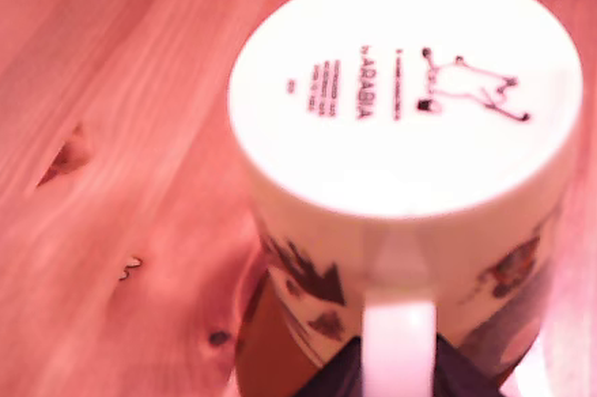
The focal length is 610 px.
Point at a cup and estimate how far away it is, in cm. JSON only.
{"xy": [403, 101], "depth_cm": 12.3}
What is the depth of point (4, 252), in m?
0.211
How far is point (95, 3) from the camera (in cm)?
28.2
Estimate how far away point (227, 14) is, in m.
0.272
